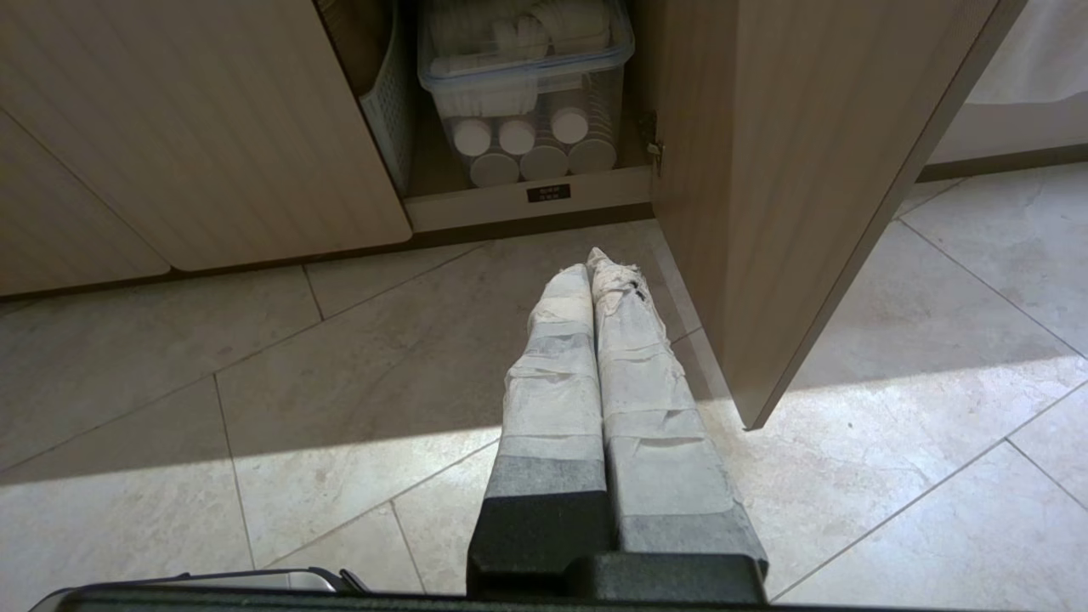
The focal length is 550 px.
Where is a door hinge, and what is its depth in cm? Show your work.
Pixel: (648, 124)
Endpoints: (645, 113), (661, 173)
Span in the image = sqrt((661 - 645)**2 + (173 - 113)**2) = 62 px
Real span ~ 9.5 cm
Depth = focal length * real span / span in the image = 550 * 9.5 / 62 = 84.3 cm
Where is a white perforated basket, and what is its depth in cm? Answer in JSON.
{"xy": [387, 103], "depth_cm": 83.7}
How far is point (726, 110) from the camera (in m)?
0.558
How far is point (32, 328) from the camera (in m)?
0.970
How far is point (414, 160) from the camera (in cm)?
97.2
